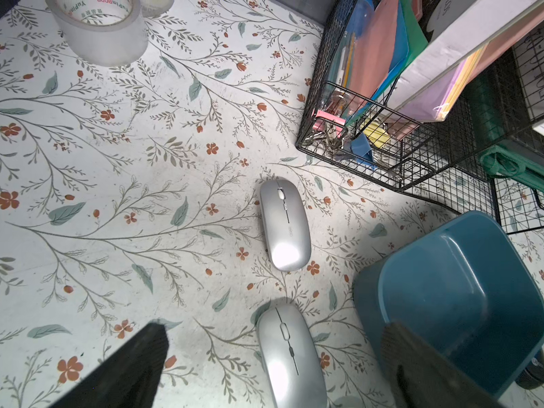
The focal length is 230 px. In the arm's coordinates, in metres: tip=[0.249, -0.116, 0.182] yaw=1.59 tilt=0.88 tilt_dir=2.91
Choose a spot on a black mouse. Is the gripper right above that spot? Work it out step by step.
Black mouse: at (533, 377)
Spot straight below the gripper: (224, 313)
Offset right in the image: about 0.414 m
Offset up in the image: about -0.081 m
Image right, in the arm's axes = (cos(yaw), sin(yaw)) = (cos(1.59), sin(1.59)) = (-0.019, 1.000)
Image up, in the arm's axes = (-sin(yaw), cos(yaw)) = (-1.000, -0.019)
Move = offset right * image right + offset up * image up = 0.414 * (-0.019, 1.000) + (-0.081) * (-1.000, -0.019) = (0.073, 0.416) m
Goal = tip + move = (0.249, -0.116) + (0.073, 0.416) = (0.322, 0.300) m
Length of the move = sqrt(0.073^2 + 0.416^2) = 0.422 m
Lined up (within 0.02 m)? 0.422 >= 0.02, so no
